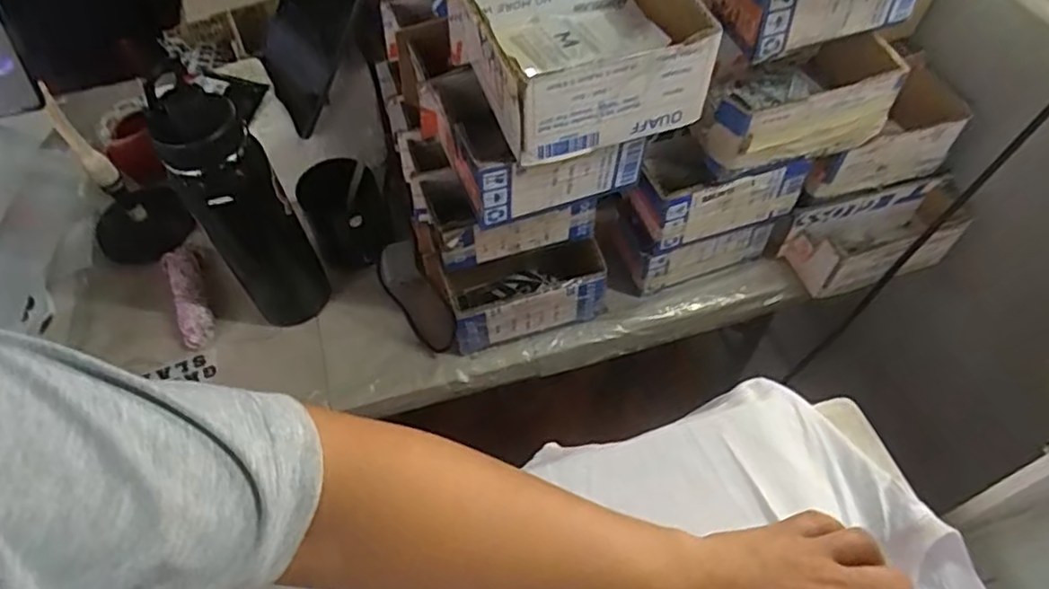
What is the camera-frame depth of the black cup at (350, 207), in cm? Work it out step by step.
Opposite edges: (322, 161), (372, 264)
Actual span parallel to the image plane ~ 12.7 cm
Span in pixels = sqrt((372 - 322)**2 + (264 - 161)**2) = 114 px
Focal length ~ 650 px
Distance from the camera = focal length * actual span / span in pixels = 650 * 12.7 / 114 = 72.4 cm
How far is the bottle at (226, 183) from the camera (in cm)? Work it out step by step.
Opposite edges: (157, 74), (314, 316)
Actual span parallel to the image plane ~ 26.9 cm
Span in pixels = sqrt((314 - 157)**2 + (316 - 74)**2) = 288 px
Distance from the camera = focal length * actual span / span in pixels = 650 * 26.9 / 288 = 60.7 cm
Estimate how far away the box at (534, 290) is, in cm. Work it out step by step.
Opposite edges: (450, 307), (606, 267)
Actual span parallel to the image plane ~ 16.8 cm
Span in pixels = sqrt((606 - 450)**2 + (307 - 267)**2) = 161 px
Distance from the camera = focal length * actual span / span in pixels = 650 * 16.8 / 161 = 67.8 cm
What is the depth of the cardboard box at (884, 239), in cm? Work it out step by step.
Opposite edges: (778, 258), (968, 208)
Actual span parallel to the image plane ~ 20.8 cm
Span in pixels = sqrt((968 - 778)**2 + (258 - 208)**2) = 196 px
Distance from the camera = focal length * actual span / span in pixels = 650 * 20.8 / 196 = 69.0 cm
